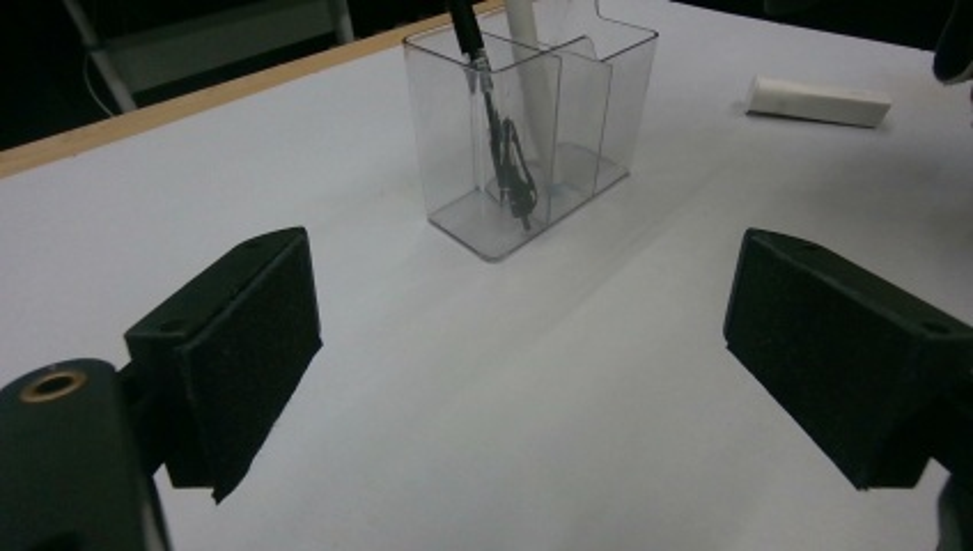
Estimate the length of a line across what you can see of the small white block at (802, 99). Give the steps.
Physical span ≈ 9.1 cm
Edges: (751, 93), (885, 111)
Apparent span = √((885 − 751)² + (111 − 93)²) = 135 px
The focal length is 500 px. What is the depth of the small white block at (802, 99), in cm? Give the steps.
Distance from the camera = focal length × physical span ÷ apparent span = 500 × 9.1 ÷ 135 = 33.7 cm
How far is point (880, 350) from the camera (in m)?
0.07
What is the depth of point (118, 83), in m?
1.40
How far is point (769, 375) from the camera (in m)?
0.09
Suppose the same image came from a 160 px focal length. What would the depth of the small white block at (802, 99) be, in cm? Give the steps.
Distance from the camera = focal length × physical span ÷ apparent span = 160 × 9.1 ÷ 135 = 10.8 cm
